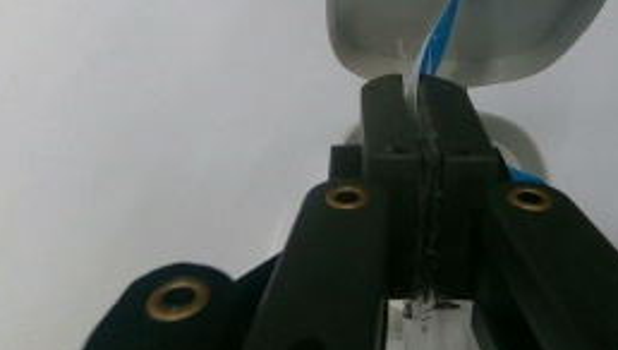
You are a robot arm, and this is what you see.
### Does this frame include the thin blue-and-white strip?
yes

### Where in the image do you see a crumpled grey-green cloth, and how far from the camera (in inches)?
I can't answer that: there isn't a crumpled grey-green cloth in the photo.

